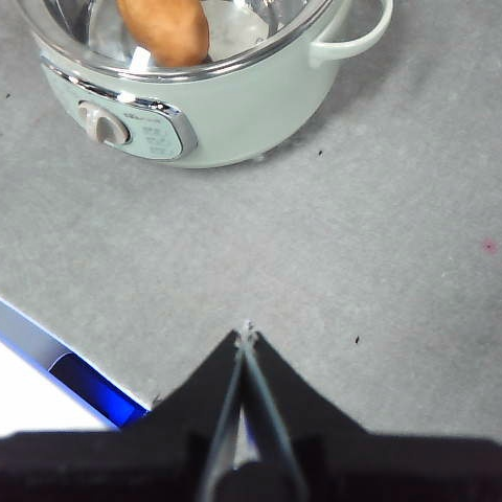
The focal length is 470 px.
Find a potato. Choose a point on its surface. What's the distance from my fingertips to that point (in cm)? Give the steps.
Where the fingertips would meet: at (248, 340), depth ≈ 13.4 cm
Potato: at (169, 26), depth ≈ 33.8 cm
Ahead = object depth − fingertip depth = 33.8 − 13.4 = 20.4 cm
Right of the fingertips ≈ -5.6 cm
Down from the fingertips ≈ -18.5 cm
Distance = √(ahead² + right² + down²) = √(20.4² + (-5.6)² + (-18.5)²) = 28.1 cm
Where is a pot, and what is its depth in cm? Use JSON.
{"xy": [223, 110], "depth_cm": 32.1}
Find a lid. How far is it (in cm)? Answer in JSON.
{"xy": [88, 31], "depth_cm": 41.5}
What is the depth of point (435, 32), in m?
0.445
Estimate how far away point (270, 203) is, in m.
0.406
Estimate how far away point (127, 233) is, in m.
0.405
